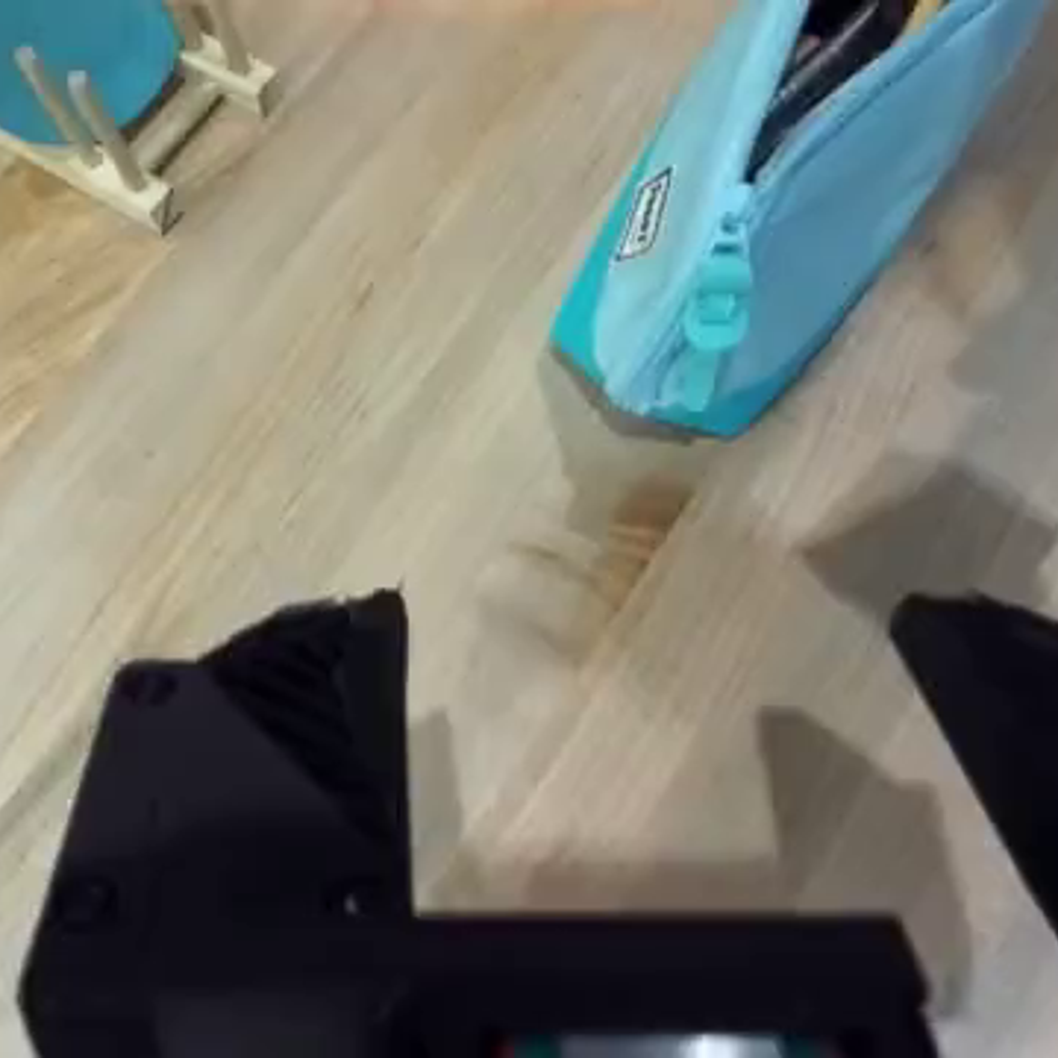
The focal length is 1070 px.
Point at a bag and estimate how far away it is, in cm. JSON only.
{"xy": [736, 263], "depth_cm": 29.8}
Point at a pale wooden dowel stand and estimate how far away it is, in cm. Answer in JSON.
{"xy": [110, 163], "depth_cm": 42.6}
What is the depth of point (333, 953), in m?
0.123
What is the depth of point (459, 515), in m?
0.378
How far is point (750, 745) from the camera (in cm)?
33.8
